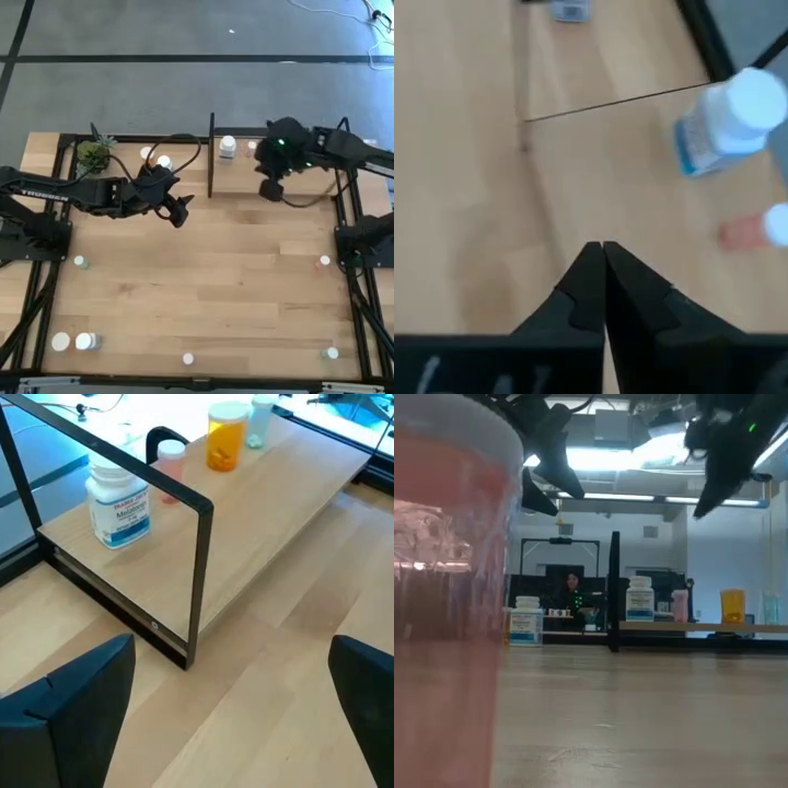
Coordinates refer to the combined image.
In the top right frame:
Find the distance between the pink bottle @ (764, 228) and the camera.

218 millimeters

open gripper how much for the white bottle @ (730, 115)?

50 millimeters

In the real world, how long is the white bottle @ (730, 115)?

83 millimeters

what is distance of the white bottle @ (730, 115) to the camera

211 millimeters

